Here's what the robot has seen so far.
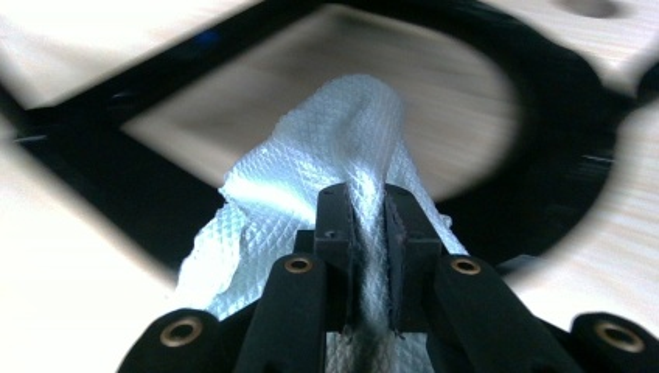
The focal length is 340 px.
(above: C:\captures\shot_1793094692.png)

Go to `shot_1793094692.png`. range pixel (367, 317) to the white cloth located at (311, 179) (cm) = 4.8
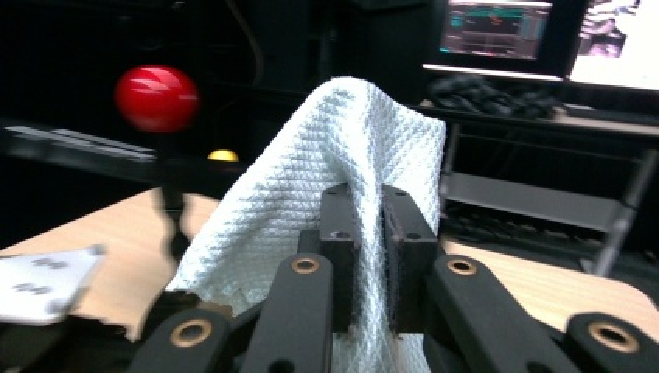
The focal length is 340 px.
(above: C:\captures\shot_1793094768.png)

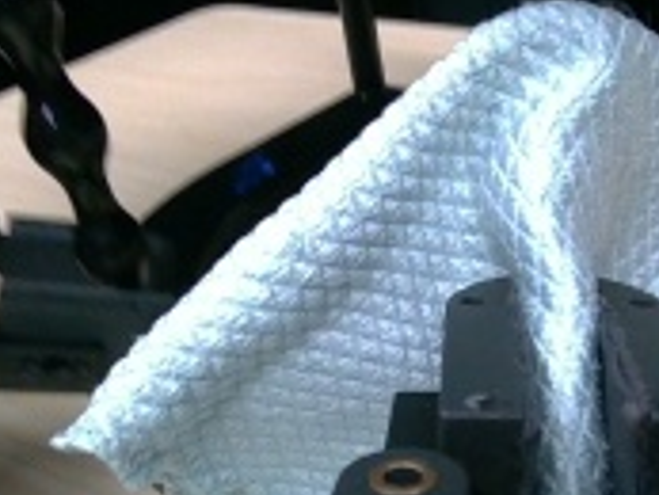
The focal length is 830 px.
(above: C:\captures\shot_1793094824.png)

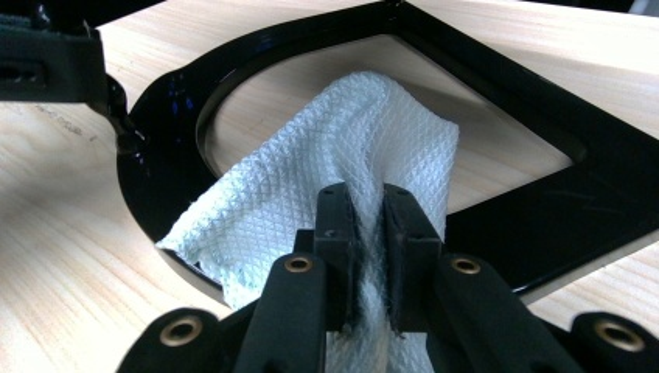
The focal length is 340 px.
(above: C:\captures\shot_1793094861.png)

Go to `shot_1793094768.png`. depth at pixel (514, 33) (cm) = 138.2
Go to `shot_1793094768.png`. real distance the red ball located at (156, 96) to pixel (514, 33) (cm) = 160.8
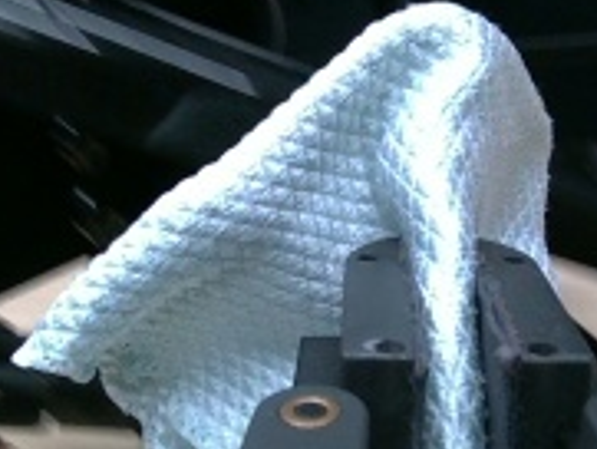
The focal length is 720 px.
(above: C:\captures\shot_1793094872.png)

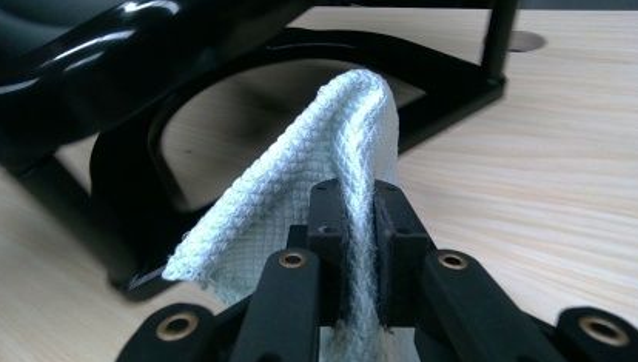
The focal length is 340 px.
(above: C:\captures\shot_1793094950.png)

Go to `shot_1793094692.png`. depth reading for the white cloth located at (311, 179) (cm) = 11.1
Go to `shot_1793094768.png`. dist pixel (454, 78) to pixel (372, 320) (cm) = 120.5
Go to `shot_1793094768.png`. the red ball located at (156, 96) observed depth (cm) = 14.2
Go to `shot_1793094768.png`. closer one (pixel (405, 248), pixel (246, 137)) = pixel (405, 248)
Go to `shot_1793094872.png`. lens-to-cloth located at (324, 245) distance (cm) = 8.7
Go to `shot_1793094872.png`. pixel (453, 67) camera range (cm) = 8.5
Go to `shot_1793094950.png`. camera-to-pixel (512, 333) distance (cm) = 4.8
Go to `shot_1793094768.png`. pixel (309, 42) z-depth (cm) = 130.3
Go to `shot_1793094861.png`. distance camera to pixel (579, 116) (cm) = 18.1
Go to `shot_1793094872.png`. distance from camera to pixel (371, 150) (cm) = 8.6
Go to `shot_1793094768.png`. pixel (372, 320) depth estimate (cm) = 7.8
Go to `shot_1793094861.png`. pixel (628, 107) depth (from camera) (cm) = 19.4
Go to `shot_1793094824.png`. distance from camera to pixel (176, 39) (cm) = 60.4
